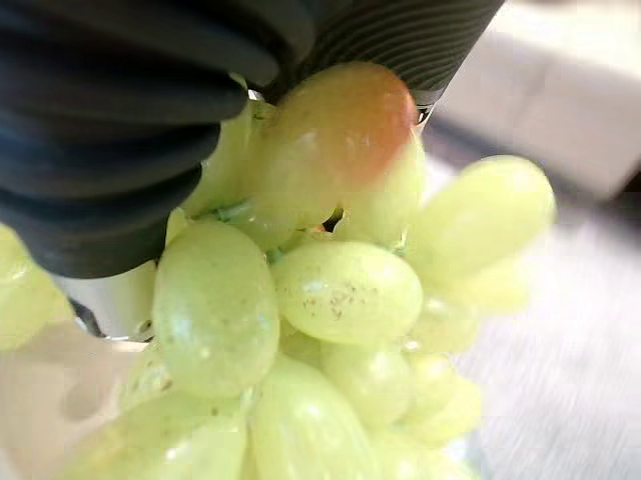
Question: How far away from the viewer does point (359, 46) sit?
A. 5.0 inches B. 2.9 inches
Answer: B

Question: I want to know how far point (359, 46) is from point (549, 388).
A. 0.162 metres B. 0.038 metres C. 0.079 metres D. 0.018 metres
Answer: A

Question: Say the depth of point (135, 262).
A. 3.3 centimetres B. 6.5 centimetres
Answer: B

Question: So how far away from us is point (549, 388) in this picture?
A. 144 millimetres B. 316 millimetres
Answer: A

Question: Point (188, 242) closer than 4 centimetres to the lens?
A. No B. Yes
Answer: A

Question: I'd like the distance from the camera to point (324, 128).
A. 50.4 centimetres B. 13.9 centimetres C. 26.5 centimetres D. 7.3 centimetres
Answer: D

